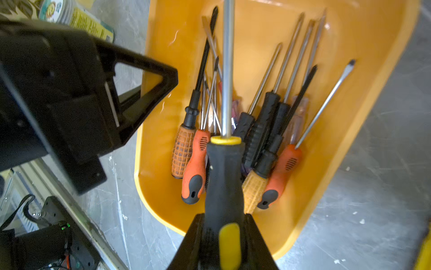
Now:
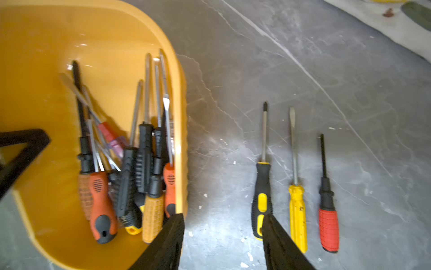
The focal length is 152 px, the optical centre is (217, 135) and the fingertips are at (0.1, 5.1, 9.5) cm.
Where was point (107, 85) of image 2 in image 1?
[239, 42]
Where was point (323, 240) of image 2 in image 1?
out of view
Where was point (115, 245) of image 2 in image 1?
[196, 210]
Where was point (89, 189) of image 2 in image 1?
[189, 145]
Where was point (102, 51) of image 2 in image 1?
[250, 1]
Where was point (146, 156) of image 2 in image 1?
[265, 129]
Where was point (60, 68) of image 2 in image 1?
[204, 10]
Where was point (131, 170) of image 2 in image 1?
[245, 140]
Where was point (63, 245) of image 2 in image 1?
[157, 192]
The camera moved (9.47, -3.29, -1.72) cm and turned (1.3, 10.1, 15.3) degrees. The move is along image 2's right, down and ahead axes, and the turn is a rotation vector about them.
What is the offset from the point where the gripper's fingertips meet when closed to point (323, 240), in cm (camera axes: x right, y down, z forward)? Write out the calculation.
Same point in image 1: out of view, so can't triangulate
Depth ≈ 17.1 cm
Right of the camera ≈ 11.9 cm
Down from the camera ≈ 11.1 cm
From the fingertips = (right, down, depth) − fingertips = (11.9, 11.1, 17.1) − (0.1, 5.1, 9.5) = (11.8, 6.0, 7.6) cm
Would the fingertips close on that exact spot? no
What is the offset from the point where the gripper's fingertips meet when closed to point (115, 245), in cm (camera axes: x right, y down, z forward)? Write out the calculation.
Same point in image 1: (196, 210)
Lens distortion: small
With the camera's turn undone = (196, 210) rotated by (-1.3, -10.1, -15.3) degrees = (190, 223)
Parallax in x = 190 − 115 = 75 px
Pixels from centre = 190 − 217 = -27 px
Depth = (focal length × move right − pixels from centre × move ahead) ÷ parallax = (152 × 9.47 − (-27) × (-1.72)) ÷ 75 = (1439.44 − 46.44) ÷ 75 = 1393 ÷ 75 = 18.6 cm
Right of the camera ≈ -12.7 cm
Down from the camera ≈ 12.7 cm
From the fingertips = (right, down, depth) − fingertips = (-12.7, 12.7, 18.6) − (0.1, 5.1, 9.5) = (-12.8, 7.6, 9.1) cm
Would the fingertips close on that exact spot? no
